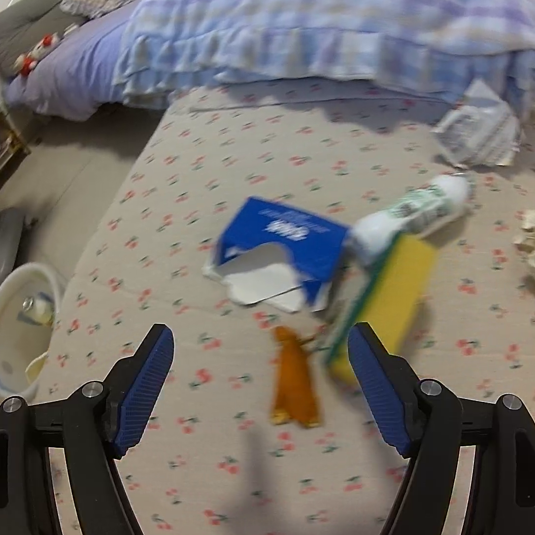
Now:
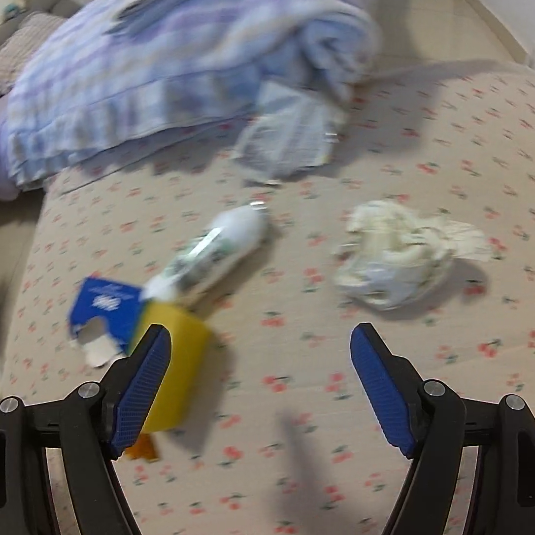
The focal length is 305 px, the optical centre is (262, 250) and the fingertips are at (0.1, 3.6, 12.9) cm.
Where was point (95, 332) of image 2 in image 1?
[259, 261]
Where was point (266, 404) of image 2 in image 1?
[456, 365]
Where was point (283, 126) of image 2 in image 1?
[482, 122]
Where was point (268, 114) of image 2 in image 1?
[472, 106]
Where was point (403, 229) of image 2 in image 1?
out of view
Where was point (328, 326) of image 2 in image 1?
[509, 302]
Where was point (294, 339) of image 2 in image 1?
[484, 308]
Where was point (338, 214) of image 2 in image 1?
[514, 211]
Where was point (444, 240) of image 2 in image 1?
out of view
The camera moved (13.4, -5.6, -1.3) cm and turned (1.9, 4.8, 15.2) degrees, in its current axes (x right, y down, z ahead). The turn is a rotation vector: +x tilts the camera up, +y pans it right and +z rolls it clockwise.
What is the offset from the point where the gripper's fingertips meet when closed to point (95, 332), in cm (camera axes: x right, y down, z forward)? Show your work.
In image 1: (259, 261)
Lens distortion: too large to triangulate
Depth ≈ 24.9 cm
Right of the camera ≈ -15.8 cm
Down from the camera ≈ 7.8 cm
From the fingertips = (right, down, depth) - fingertips = (-15.8, 7.8, 24.9) - (0.1, 3.6, 12.9) = (-15.9, 4.2, 12.0) cm
Would closing now pinch that exact spot? no
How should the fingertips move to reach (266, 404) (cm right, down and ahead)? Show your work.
In image 1: (456, 365)
Lens distortion: too large to triangulate
Depth ≈ 19.0 cm
Right of the camera ≈ 0.3 cm
Down from the camera ≈ 10.6 cm
From the fingertips = (right, down, depth) - fingertips = (0.3, 10.6, 19.0) - (0.1, 3.6, 12.9) = (0.2, 7.0, 6.1) cm
Would closing now pinch that exact spot? no
